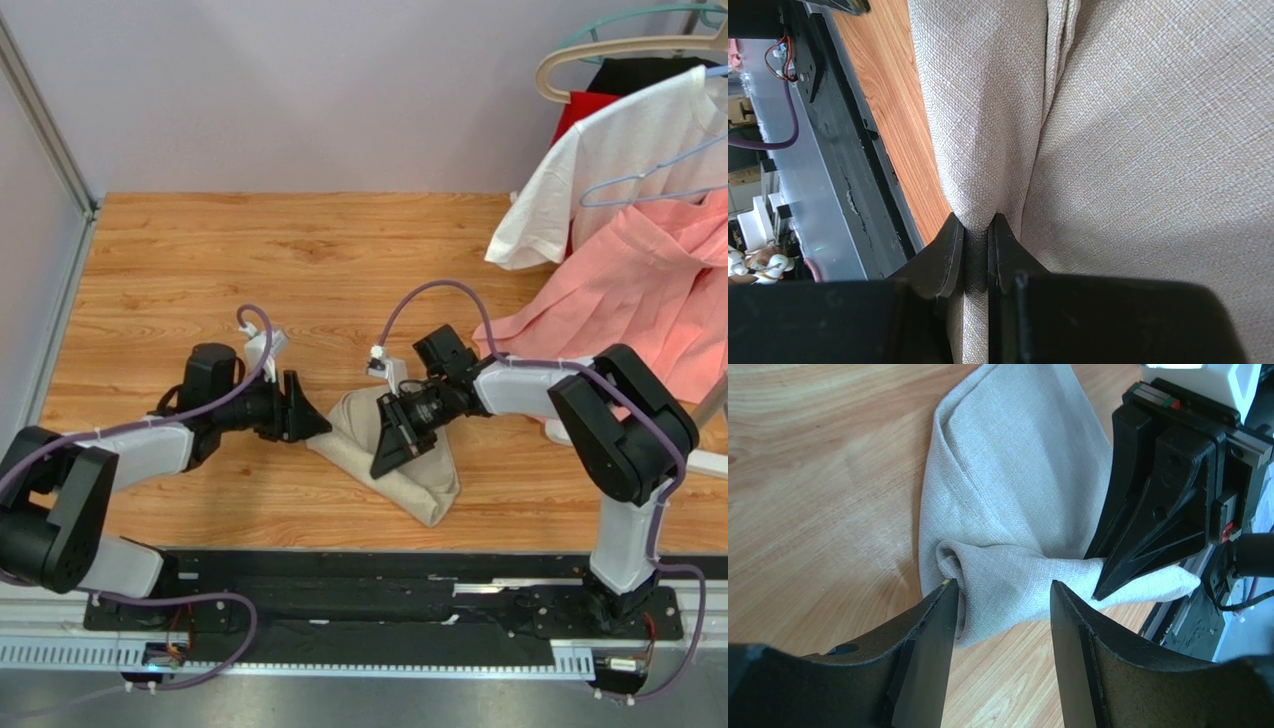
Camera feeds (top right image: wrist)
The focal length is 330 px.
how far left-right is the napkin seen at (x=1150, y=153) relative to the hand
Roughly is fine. 6 cm to the right.
